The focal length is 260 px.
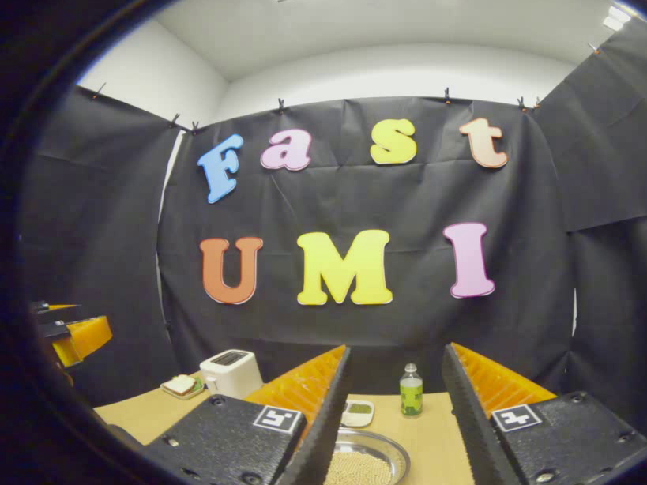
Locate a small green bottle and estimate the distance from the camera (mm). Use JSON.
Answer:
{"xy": [411, 392], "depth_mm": 524}

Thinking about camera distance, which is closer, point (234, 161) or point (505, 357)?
point (505, 357)

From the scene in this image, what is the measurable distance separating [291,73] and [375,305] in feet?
6.131

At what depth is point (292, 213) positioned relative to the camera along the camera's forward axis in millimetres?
996

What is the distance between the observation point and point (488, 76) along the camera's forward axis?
1071 mm

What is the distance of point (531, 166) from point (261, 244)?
46.92 inches

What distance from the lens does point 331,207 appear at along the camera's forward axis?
98.8cm

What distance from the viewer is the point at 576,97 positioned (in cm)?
44.5

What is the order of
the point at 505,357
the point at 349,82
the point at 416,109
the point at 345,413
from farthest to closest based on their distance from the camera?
the point at 349,82, the point at 416,109, the point at 505,357, the point at 345,413

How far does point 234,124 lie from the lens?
1.081 metres

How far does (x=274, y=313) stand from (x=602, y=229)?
1280mm

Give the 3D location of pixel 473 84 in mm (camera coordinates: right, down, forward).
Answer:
(840, -1173, 1093)

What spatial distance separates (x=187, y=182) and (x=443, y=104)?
4.137 feet

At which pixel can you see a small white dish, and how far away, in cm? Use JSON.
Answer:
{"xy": [359, 411], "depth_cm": 60.1}

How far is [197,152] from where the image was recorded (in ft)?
3.438

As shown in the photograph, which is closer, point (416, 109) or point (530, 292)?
point (530, 292)

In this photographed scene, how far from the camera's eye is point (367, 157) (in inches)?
39.57

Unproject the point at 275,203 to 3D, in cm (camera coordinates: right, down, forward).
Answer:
(-20.1, -17.6, 100.8)

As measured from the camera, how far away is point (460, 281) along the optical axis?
79.9cm
